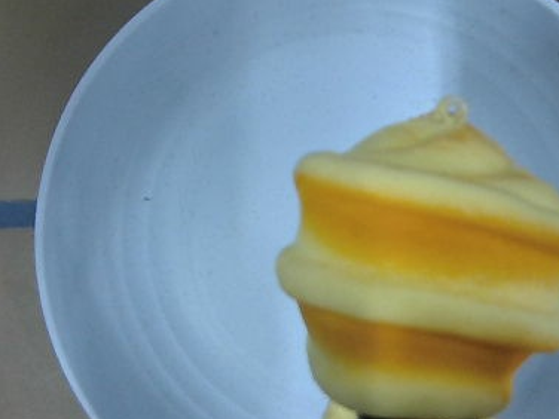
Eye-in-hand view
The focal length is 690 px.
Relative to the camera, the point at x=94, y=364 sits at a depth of 24.0 cm.
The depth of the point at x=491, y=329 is 12.6 cm.
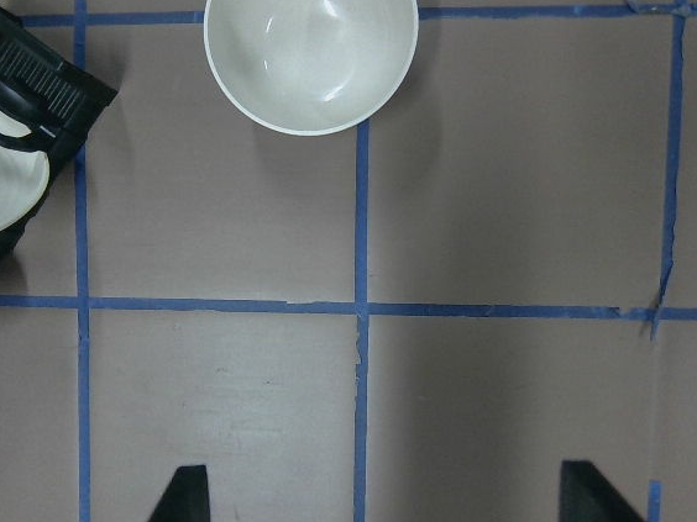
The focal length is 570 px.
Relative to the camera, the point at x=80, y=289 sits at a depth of 48.6 cm.
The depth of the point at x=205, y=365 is 48.3 cm.
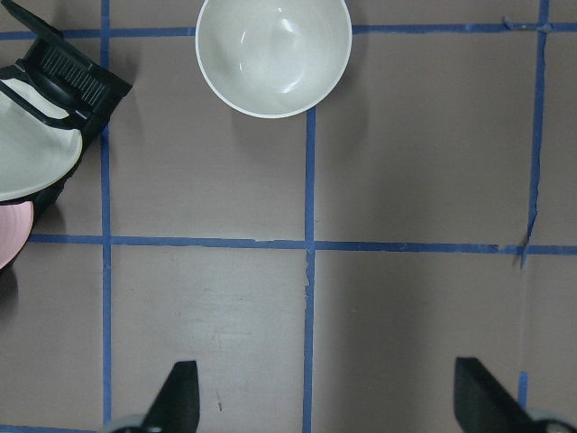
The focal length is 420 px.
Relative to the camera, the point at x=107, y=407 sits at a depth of 50.4 cm.
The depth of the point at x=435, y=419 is 47.5 cm.
